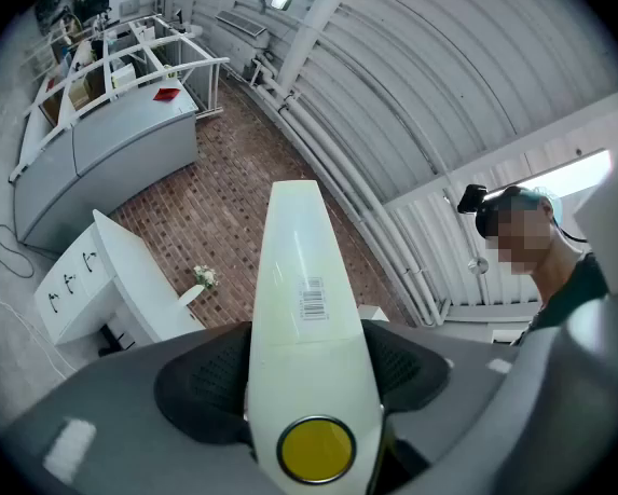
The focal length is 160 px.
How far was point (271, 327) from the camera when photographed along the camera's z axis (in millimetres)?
80

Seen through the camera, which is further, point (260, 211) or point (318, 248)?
point (260, 211)

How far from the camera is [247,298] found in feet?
4.045

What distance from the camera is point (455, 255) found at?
1542 mm

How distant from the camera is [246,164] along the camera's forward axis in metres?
1.454

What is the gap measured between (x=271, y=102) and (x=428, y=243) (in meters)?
2.473

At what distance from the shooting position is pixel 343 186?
5.307ft

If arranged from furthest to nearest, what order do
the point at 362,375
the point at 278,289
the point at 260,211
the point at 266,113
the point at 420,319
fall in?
the point at 420,319
the point at 266,113
the point at 260,211
the point at 278,289
the point at 362,375

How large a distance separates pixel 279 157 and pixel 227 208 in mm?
830

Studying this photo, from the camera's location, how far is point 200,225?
1171 millimetres

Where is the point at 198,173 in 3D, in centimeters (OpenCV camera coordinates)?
(-99.2, -67.1, 123.3)

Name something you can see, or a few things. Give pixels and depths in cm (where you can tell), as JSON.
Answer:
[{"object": "round yellow sticker", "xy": [316, 449]}, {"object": "barcode label", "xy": [314, 297], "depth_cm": 9.2}]

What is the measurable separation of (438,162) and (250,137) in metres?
1.842

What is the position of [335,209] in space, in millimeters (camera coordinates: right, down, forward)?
(309, -434, 1827)

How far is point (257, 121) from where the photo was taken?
1616 millimetres

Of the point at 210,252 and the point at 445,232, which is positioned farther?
the point at 445,232

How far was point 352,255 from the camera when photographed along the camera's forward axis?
5.897 ft

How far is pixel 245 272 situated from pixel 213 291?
0.969 feet
